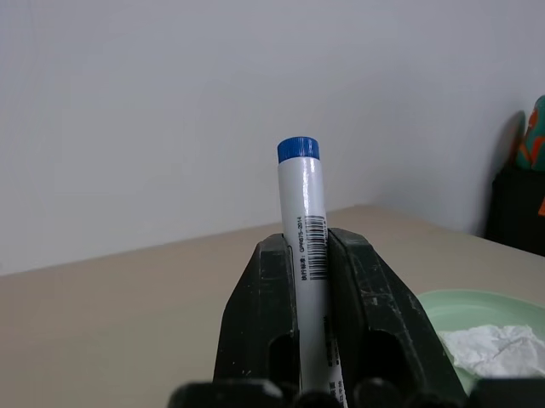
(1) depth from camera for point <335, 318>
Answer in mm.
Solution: I'd say 84 millimeters.
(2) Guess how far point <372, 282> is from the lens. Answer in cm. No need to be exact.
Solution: 7 centimeters.
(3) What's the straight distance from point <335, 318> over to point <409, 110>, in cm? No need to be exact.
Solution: It's about 83 centimeters.
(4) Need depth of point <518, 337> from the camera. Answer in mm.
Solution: It's about 326 millimeters away.
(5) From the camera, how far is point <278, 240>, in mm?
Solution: 91 millimeters from the camera.
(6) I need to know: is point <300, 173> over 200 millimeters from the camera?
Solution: no
